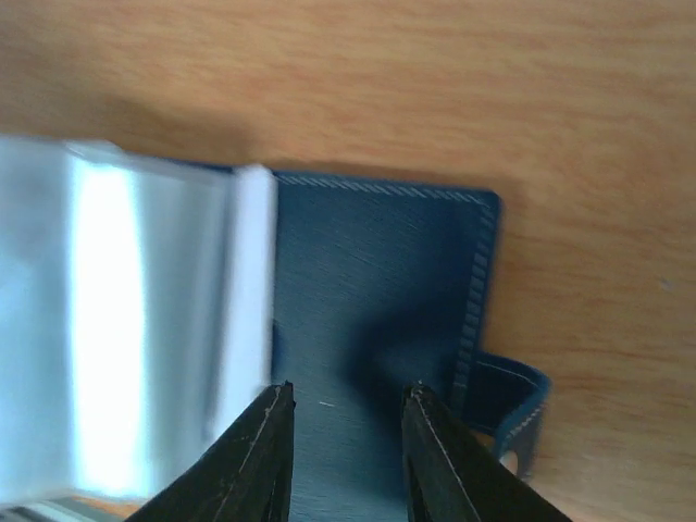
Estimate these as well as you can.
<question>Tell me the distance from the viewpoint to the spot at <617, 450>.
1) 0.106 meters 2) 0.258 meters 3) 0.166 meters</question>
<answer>1)</answer>
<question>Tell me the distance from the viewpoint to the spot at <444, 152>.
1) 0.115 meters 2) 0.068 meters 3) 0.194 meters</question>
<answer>1)</answer>
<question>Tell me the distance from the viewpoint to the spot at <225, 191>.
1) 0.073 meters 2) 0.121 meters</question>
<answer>2)</answer>
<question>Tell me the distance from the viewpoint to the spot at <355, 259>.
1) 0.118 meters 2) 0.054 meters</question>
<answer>1)</answer>
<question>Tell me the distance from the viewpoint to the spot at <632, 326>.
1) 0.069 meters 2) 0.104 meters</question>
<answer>2)</answer>
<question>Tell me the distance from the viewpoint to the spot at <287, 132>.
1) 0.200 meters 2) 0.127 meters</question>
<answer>2)</answer>
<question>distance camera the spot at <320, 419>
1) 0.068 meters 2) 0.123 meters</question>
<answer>2)</answer>
